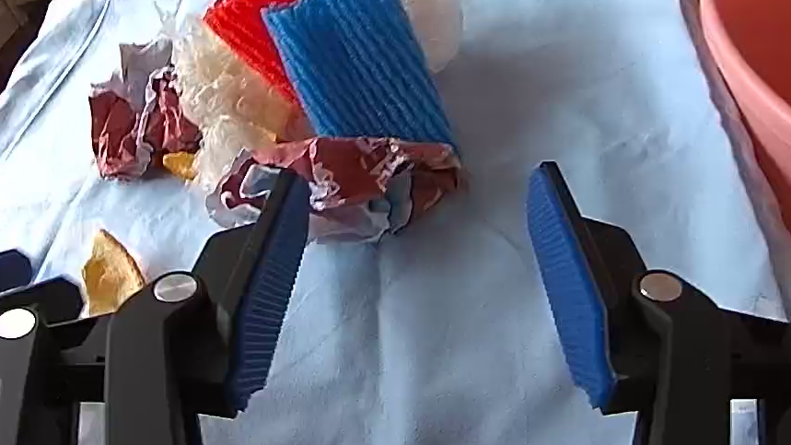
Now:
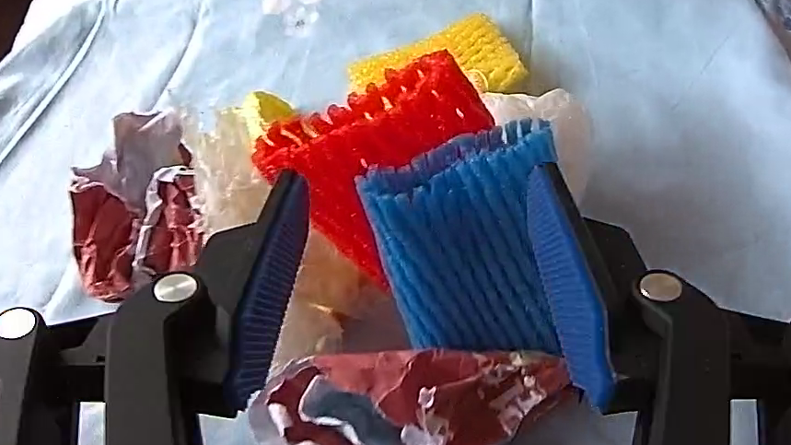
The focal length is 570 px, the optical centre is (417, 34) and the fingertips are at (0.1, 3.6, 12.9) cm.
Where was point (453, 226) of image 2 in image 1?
[327, 36]
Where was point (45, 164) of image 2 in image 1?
[69, 112]
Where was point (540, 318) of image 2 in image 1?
[410, 117]
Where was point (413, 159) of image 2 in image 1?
out of view
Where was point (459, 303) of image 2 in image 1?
[343, 98]
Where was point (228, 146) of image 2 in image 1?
[204, 55]
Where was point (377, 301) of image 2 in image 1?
[301, 124]
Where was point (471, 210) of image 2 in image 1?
[336, 24]
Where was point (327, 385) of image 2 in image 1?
[260, 170]
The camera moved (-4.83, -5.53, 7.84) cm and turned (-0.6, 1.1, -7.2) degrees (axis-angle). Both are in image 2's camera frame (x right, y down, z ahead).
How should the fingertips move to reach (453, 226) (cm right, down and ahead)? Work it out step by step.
In image 1: (327, 36)
Lens distortion: small
With the camera's turn undone = (327, 36) rotated by (0.6, -1.1, 7.2) degrees = (317, 18)
Parallax in y = 18 - 226 = -208 px
Pixels from centre = 18 - 34 = -16 px
Depth = (focal length × move down - pixels from centre × move ahead) / parallax = (570 × (-5.53) - (-16) × 7.84) / (-208) = (-3152.1 - (-125.44)) / (-208) = -3026.66 / (-208) = 14.6 cm
Right of the camera ≈ 0.9 cm
Down from the camera ≈ 5.1 cm
From the fingertips = (right, down, depth) - fingertips = (0.9, 5.1, 14.6) - (0.1, 3.6, 12.9) = (0.8, 1.5, 1.7) cm
Is that point where the fingertips would close? no
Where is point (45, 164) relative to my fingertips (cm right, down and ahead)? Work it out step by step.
In image 1: (69, 112)
Lens distortion: too large to triangulate
Depth by eye ≈ 27.1 cm
Right of the camera ≈ -21.5 cm
Down from the camera ≈ 7.5 cm
From the fingertips = (right, down, depth) - fingertips = (-21.5, 7.5, 27.1) - (0.1, 3.6, 12.9) = (-21.6, 3.9, 14.2) cm
Is that point where the fingertips would close? no
